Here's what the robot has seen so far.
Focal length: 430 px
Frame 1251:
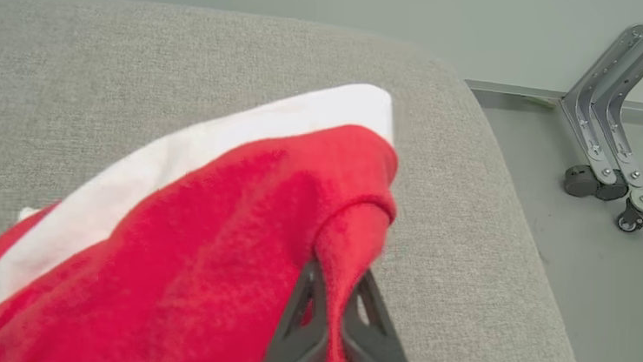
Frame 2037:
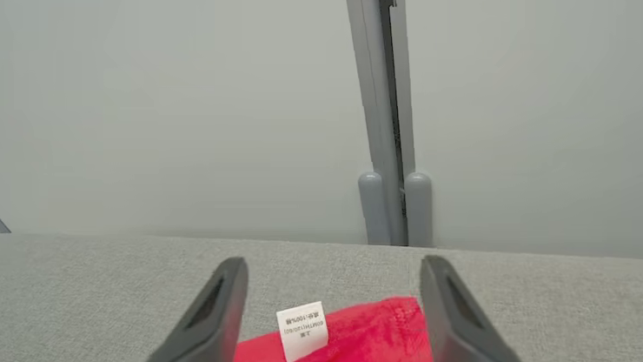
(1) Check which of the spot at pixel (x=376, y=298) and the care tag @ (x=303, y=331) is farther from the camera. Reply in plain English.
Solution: The spot at pixel (x=376, y=298) is further away.
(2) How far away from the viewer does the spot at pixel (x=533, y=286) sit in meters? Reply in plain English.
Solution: 0.283 m.
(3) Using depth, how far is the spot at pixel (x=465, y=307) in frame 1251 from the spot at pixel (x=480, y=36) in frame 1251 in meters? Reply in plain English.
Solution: My estimate is 0.624 m.
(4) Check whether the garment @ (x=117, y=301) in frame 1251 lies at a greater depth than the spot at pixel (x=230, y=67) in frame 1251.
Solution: no
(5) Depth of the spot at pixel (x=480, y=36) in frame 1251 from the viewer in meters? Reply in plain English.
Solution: I'd estimate 0.727 m.
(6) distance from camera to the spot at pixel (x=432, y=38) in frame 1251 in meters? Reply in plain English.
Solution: Around 0.720 m.
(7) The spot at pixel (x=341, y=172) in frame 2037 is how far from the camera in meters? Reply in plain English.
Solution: 0.679 m or so.
